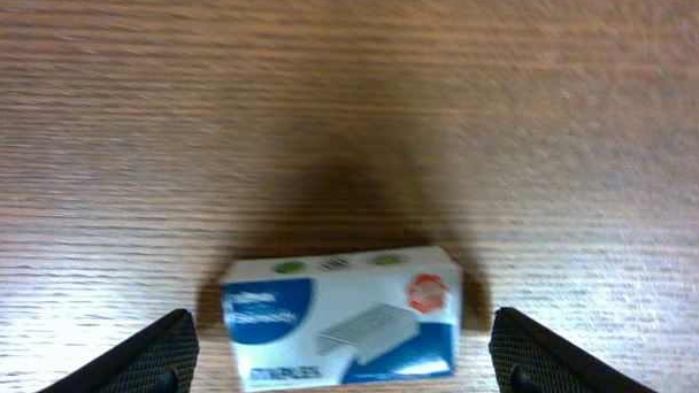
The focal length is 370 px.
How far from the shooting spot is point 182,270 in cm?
9.9

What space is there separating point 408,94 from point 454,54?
0.014 meters

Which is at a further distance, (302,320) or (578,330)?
(578,330)

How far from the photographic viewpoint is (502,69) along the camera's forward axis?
9.0cm

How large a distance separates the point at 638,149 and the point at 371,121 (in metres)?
0.068

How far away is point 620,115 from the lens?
0.302 ft

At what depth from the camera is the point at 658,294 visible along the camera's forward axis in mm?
101

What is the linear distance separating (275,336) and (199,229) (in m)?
0.034

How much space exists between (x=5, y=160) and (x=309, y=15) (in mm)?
84

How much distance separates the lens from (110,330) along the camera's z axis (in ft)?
0.334

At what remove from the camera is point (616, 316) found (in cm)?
10.3

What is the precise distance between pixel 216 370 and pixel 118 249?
0.140 feet

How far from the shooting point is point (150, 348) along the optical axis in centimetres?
7.4

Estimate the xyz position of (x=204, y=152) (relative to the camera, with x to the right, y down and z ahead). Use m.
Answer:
(-0.036, -0.011, 0.093)

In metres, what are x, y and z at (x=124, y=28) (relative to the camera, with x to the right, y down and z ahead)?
(-0.053, -0.040, 0.087)

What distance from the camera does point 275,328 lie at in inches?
3.28

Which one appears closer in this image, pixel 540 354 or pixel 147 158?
pixel 540 354

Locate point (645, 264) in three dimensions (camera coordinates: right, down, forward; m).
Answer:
(0.080, 0.018, 0.100)

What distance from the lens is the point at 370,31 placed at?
88mm

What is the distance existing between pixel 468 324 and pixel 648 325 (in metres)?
0.051
